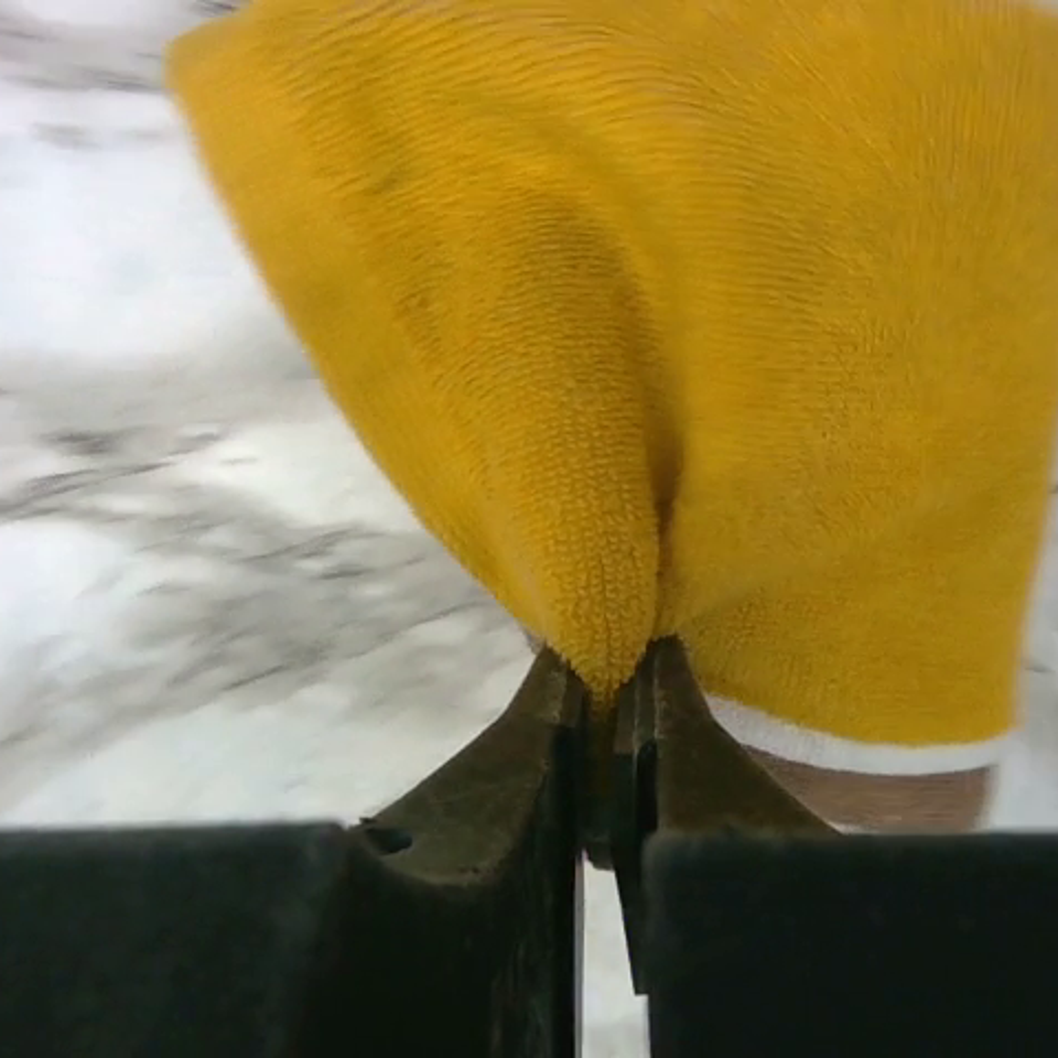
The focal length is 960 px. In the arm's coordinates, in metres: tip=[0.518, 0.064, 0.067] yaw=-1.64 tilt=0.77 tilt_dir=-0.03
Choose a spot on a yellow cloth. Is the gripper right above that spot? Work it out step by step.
Yellow cloth: pixel (657, 236)
Where the gripper would land: (634, 598)
Offset right in the picture ≈ 0.006 m
Offset up in the picture ≈ 0.067 m
Picture right, in the arm's axes = (cos(yaw), sin(yaw)) = (cos(-1.64), sin(-1.64)) = (-0.069, -0.998)
Picture up, in the arm's axes = (-sin(yaw), cos(yaw)) = (0.998, -0.069)
Move = offset right × picture right + offset up × picture up = 0.006 × (-0.069, -0.998) + 0.067 × (0.998, -0.069) = (0.066, -0.011) m
Target = tip + move = (0.518, 0.064) + (0.066, -0.011) = (0.584, 0.053) m
Length of the move = √(0.066² + (-0.011)²) = 0.067 m
Lined up (within 0.02 m)? 0.067 ≥ 0.02, so no
